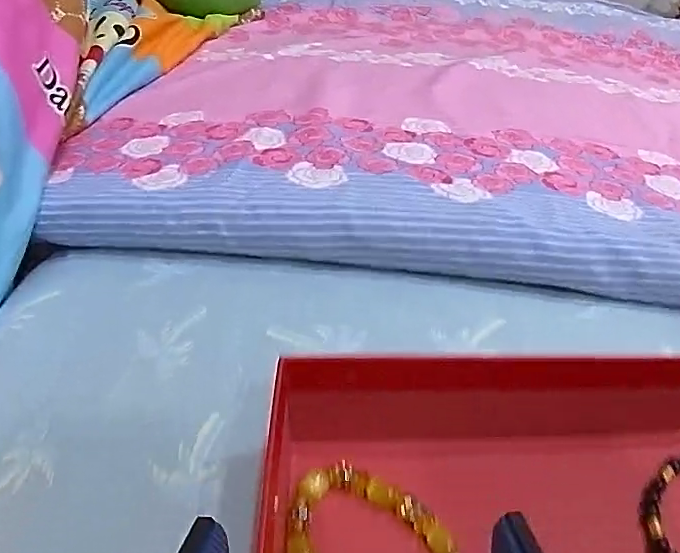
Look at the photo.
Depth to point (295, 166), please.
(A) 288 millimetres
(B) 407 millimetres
B
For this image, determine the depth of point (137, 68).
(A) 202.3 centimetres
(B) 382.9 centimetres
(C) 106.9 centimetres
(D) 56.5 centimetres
D
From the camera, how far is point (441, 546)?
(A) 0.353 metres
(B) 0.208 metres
B
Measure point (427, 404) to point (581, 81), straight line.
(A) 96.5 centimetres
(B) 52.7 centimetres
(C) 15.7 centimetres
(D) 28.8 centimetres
B
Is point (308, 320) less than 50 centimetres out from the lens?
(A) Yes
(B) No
A
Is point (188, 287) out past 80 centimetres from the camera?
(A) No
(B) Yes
A
